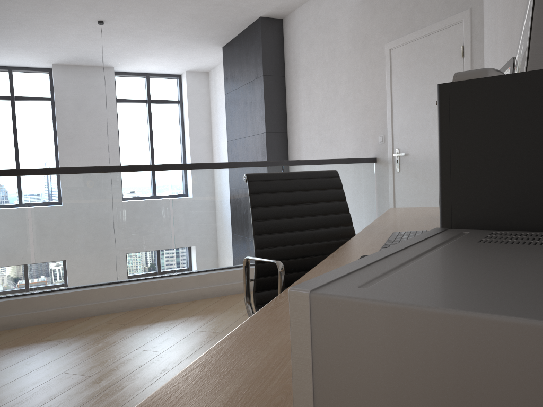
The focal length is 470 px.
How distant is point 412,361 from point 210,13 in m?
6.16

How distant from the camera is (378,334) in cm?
23

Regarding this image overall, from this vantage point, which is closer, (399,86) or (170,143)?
(399,86)

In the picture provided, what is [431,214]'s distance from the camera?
233 centimetres

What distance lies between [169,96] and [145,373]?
7.61 metres

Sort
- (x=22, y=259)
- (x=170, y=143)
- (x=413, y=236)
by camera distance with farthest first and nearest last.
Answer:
1. (x=170, y=143)
2. (x=22, y=259)
3. (x=413, y=236)

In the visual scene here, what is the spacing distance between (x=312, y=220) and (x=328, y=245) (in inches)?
5.0

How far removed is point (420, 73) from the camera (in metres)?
3.95

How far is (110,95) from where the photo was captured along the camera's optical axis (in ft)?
27.4

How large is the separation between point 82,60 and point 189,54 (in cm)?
177

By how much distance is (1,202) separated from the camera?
327 cm

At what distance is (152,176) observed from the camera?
369 cm

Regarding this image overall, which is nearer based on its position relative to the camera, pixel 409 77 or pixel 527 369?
pixel 527 369

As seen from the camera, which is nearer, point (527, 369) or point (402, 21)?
point (527, 369)

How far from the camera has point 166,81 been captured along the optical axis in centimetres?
923

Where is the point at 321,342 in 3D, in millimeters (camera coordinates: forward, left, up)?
(251, -27, -74)

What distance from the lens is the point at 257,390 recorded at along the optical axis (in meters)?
0.52

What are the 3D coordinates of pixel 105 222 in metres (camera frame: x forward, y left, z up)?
(3.56, 1.25, -0.15)

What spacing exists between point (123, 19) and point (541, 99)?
6245 mm

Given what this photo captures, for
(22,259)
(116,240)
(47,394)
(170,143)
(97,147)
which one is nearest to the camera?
(47,394)

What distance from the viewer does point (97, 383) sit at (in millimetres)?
2303

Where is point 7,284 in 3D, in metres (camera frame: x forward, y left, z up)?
(3.30, 1.85, -0.57)

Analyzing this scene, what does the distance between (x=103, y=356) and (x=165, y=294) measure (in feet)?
3.41
